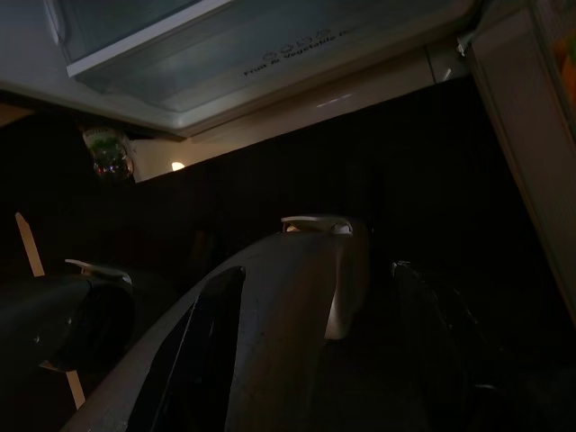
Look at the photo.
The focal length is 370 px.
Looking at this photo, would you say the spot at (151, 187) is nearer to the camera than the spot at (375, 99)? No
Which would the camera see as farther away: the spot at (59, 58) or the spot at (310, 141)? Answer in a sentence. Looking at the spot at (59, 58) and the spot at (310, 141), the one further back is the spot at (310, 141).
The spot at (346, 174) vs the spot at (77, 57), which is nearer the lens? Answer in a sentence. Out of the spot at (346, 174) and the spot at (77, 57), closest to the camera is the spot at (77, 57).
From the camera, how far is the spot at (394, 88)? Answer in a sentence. The camera is separated from the spot at (394, 88) by 59.1cm.
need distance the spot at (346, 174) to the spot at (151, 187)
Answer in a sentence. In the real scene, the spot at (346, 174) and the spot at (151, 187) are separated by 38.3cm, point to point.
